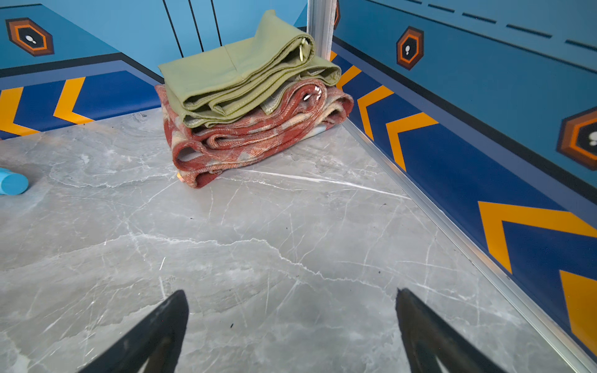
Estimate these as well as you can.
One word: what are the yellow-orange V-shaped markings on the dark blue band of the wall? chevrons
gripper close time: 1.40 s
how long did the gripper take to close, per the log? 1.40 s
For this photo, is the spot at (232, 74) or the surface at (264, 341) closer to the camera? The surface at (264, 341).
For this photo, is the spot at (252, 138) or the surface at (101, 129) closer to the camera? The spot at (252, 138).
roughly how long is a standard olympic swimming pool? An Olympic swimming pool is 50 metres long.
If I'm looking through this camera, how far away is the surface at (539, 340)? 6.5 in.
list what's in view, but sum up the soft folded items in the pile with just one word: fabrics
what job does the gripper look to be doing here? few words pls stacking or handling folded cloth
